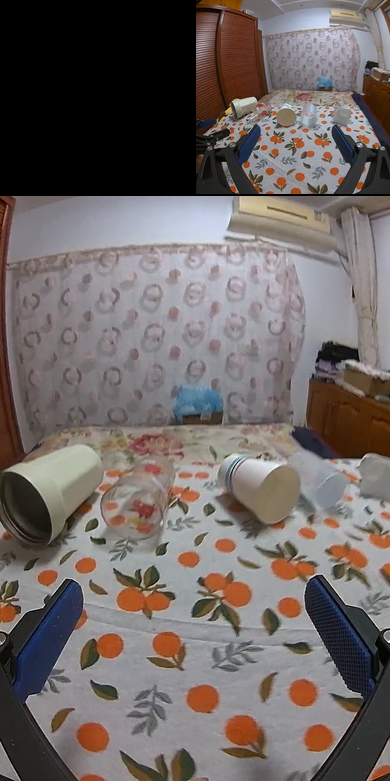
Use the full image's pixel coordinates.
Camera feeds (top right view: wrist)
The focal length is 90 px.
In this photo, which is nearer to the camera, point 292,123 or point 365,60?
point 292,123

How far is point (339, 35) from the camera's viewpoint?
1.546 meters

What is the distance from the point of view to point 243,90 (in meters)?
1.076

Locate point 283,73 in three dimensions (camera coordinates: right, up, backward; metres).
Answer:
(-0.239, 0.596, -2.291)

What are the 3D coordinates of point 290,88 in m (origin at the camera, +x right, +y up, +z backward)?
(-0.052, 0.221, -2.373)

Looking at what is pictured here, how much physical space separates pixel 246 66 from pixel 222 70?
0.413 m

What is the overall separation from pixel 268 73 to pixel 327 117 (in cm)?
231.9

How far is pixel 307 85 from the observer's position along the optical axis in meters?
2.225

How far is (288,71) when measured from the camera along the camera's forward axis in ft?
7.355

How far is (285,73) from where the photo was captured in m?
2.276

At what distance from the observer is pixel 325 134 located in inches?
10.00

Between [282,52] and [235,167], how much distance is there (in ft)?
7.793

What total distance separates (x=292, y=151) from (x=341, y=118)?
19.7 centimetres

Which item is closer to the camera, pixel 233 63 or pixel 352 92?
pixel 233 63

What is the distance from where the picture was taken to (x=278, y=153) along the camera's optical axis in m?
0.208

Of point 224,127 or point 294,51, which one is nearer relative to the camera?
point 224,127

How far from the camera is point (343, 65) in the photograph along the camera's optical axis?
178.2 cm
